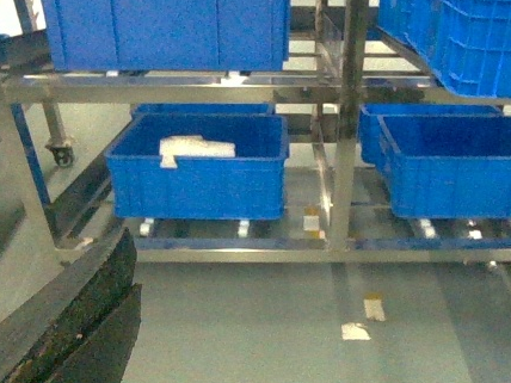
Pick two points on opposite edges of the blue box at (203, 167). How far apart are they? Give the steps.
True size ≈ 40.6 cm
Edge pixels: (109, 167), (283, 167)
Size in pixels = 283 - 109 = 174 px
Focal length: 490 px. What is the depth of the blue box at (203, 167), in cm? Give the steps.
Distance from the camera = focal length × true size / size in pixels = 490 × 40.6 / 174 = 114.3 cm
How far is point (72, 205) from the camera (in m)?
1.227
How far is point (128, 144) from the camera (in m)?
1.257
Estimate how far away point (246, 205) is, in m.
1.164
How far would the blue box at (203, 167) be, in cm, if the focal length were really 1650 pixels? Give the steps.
Distance from the camera = focal length × true size / size in pixels = 1650 × 40.6 / 174 = 385.0 cm
